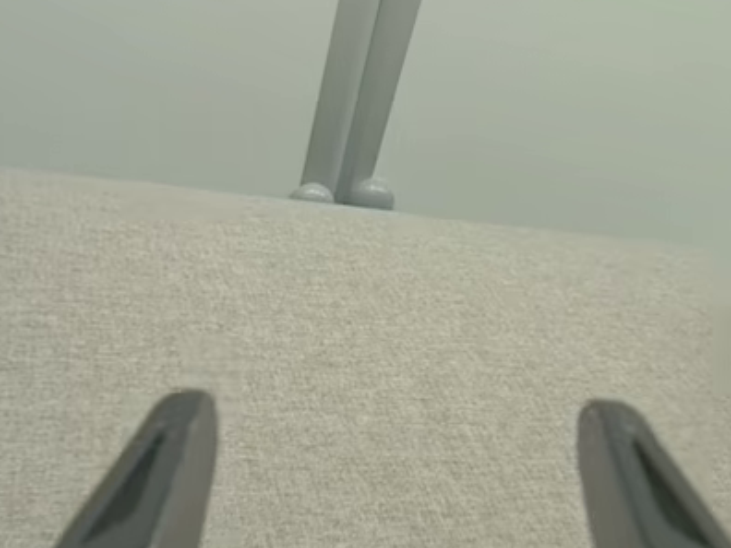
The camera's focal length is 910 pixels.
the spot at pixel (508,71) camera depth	74.4 cm
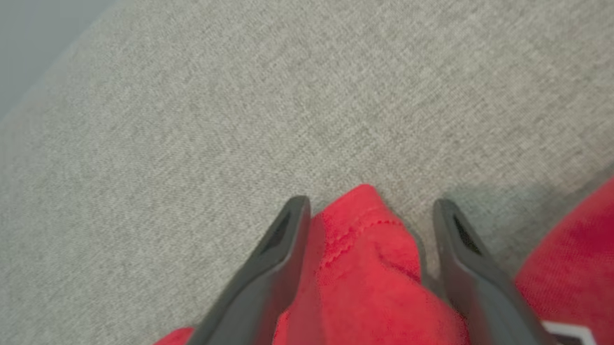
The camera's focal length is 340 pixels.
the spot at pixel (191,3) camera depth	15.9 cm
